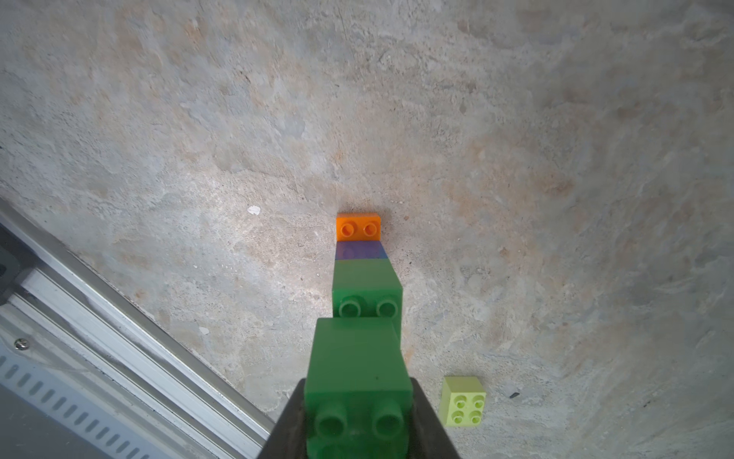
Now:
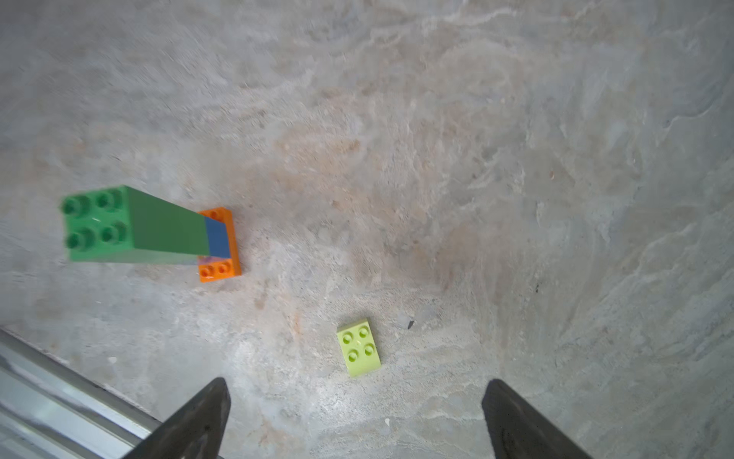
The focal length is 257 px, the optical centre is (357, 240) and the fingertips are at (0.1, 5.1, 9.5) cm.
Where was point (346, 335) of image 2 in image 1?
[461, 399]
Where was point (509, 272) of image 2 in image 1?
[633, 383]
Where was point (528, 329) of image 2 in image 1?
[613, 431]
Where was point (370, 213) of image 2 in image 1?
[536, 277]
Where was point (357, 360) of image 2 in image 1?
[460, 423]
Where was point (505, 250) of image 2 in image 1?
[644, 362]
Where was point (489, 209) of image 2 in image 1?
[659, 318]
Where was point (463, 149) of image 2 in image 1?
[683, 242]
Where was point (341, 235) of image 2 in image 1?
[493, 289]
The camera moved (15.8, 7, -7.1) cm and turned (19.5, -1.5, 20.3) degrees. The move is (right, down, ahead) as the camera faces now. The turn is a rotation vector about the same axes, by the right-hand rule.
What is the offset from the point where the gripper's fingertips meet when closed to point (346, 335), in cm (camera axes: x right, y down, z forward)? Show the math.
Same point in image 1: (461, 399)
Lens distortion: small
Without the rotation = (461, 399) rotated by (-19.5, 1.5, -20.3) degrees = (587, 489)
Shift in x = 587 - 346 = 241 px
Pixels from centre = 587 - 357 = 230 px
Depth = (focal length * move right - pixels from centre * move ahead) / shift = (257 * 15.8 - 230 * (-7.1)) / 241 = (4060.6 - (-1633)) / 241 = 5693.6 / 241 = 23.6 cm
Right of the camera ~ -0.9 cm
Down from the camera ~ 8.1 cm
From the fingertips = (right, down, depth) - fingertips = (-0.9, 8.1, 23.6) - (0.1, 5.1, 9.5) = (-1.0, 3.0, 14.1) cm
Between the fingers? no
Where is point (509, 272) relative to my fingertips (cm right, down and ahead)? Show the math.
Same point in image 1: (633, 383)
Lens distortion: small
Without the rotation = (633, 383) rotated by (-19.5, 1.5, -20.3) degrees = (770, 383)
Shift in x = 770 - 509 = 261 px
Pixels from centre = 770 - 357 = 413 px
Depth = (focal length * move right - pixels from centre * move ahead) / shift = (257 * 15.8 - 413 * (-7.1)) / 261 = (4060.6 - (-2932.3)) / 261 = 6992.9 / 261 = 26.8 cm
Right of the camera = (x - centre x) * depth / focal length = (509 - 357) * 26.8 / 257 = 15.9 cm
Down from the camera = (y - centre y) * depth / focal length = (272 - 240) * 26.8 / 257 = 3.3 cm
From the fingertips = (right, down, depth) - fingertips = (15.9, 3.3, 26.8) - (0.1, 5.1, 9.5) = (15.8, -1.8, 17.3) cm
Between the fingers? no
